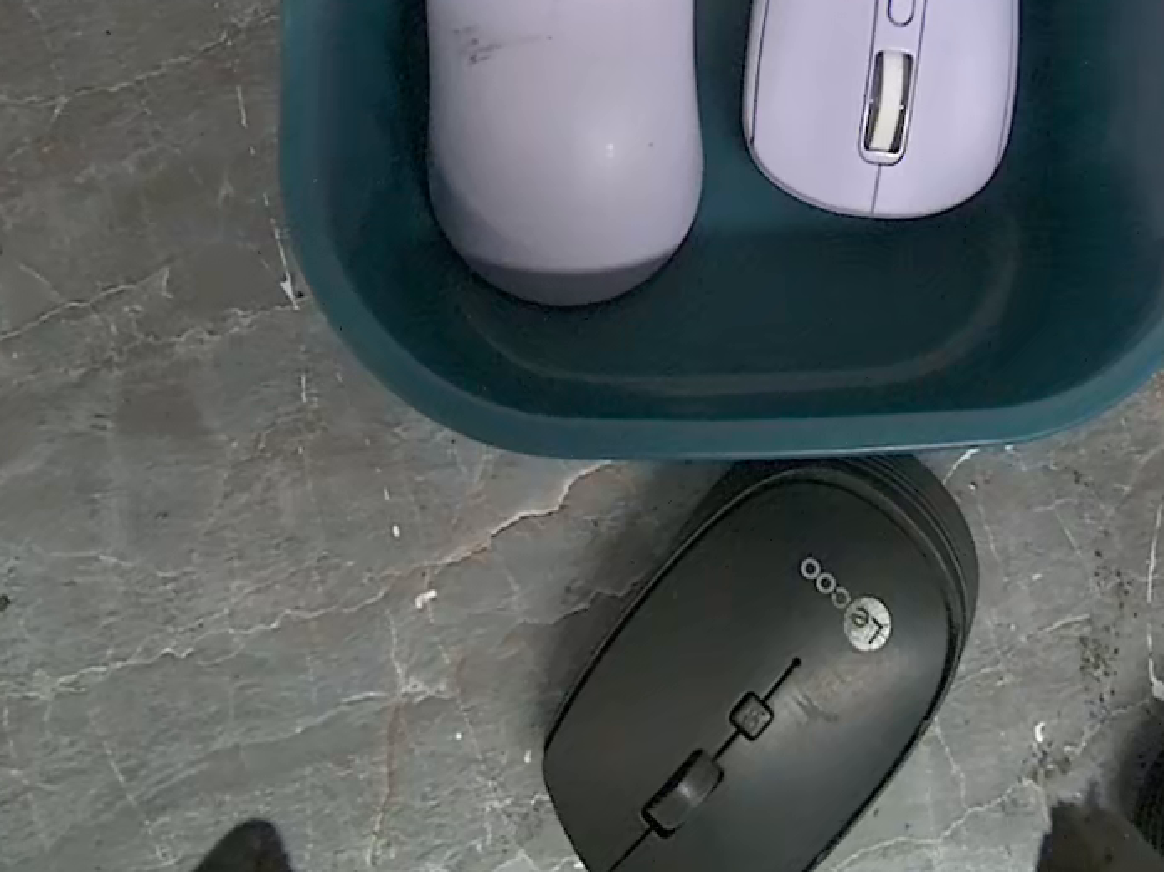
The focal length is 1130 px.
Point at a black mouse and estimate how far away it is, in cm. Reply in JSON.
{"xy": [751, 705], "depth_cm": 20.8}
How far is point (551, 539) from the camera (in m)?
0.24
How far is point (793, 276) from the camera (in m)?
0.25
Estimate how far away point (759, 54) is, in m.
0.24
